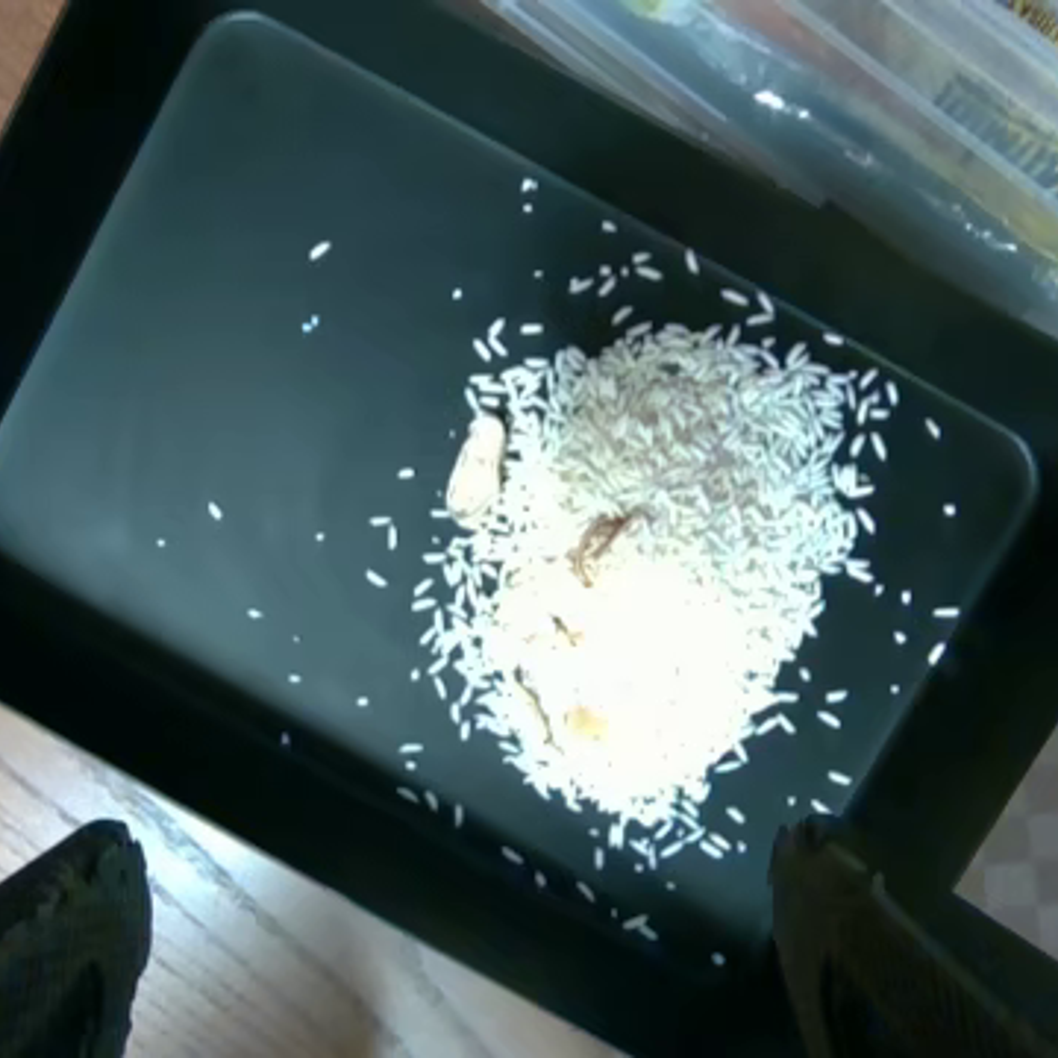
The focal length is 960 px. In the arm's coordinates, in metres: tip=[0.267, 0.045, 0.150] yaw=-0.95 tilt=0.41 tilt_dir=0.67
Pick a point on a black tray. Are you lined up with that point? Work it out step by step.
Black tray: at (192, 407)
Spot straight below the gripper: (460, 631)
Gap right in the image ~ -0.072 m
Gap up in the image ~ 0.059 m
Image right, in the arm's axes = (cos(yaw), sin(yaw)) = (cos(-0.95), sin(-0.95)) = (0.582, -0.813)
Image up, in the arm's axes = (-sin(yaw), cos(yaw)) = (0.813, 0.582)
Move = gap right * image right + gap up * image up = -0.072 * (0.582, -0.813) + 0.059 * (0.813, 0.582) = (0.006, 0.093) m
New position = tip + move = (0.267, 0.045) + (0.006, 0.093) = (0.273, 0.138) m
Distance to move = sqrt(0.006**2 + 0.093**2) = 0.093 m
Lined up (within 0.02 m)? 0.093 >= 0.02, so no
